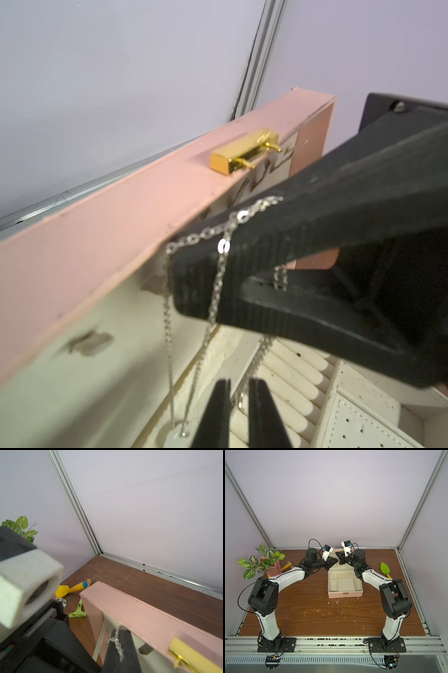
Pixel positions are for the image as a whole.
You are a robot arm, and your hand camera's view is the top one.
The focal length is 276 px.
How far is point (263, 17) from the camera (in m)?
0.538
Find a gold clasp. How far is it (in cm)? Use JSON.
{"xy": [243, 154], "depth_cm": 9.7}
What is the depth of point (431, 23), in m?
0.431
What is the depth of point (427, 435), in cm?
24.5
